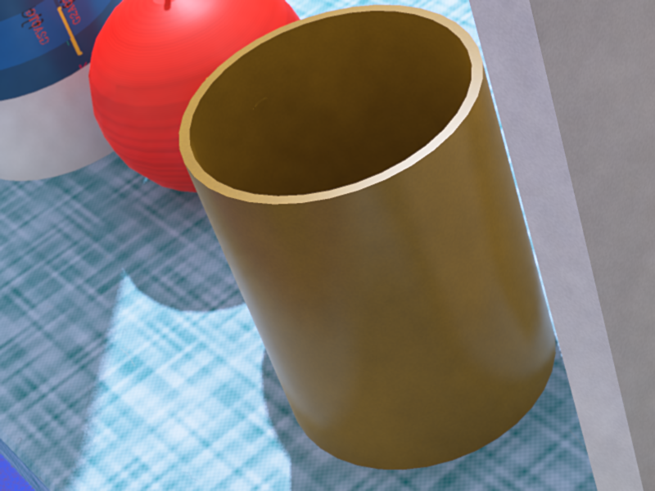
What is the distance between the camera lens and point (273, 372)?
0.51 m

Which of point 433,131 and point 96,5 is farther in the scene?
point 96,5

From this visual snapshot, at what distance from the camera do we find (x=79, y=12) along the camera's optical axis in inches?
23.56

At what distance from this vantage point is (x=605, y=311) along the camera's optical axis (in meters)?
0.37

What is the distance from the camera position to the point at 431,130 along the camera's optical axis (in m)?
0.48

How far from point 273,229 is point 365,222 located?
0.96 inches

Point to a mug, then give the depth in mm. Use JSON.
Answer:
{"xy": [386, 261], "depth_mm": 414}

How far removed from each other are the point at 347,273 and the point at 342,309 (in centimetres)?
1.3

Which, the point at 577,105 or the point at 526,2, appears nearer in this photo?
the point at 526,2

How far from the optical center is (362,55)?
46.9 cm

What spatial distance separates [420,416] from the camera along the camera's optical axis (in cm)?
45.2

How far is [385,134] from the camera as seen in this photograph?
19.24 inches

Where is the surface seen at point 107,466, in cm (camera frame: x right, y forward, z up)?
(-7.0, 50.3, -7.0)

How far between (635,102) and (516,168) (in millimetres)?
30

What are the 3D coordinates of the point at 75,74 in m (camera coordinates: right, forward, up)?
(-0.096, 0.607, 0.066)

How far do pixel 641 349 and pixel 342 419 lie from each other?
0.348 ft

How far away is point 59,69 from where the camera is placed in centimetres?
60.3

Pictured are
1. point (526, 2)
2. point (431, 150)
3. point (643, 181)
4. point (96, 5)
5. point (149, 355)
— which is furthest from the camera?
point (96, 5)
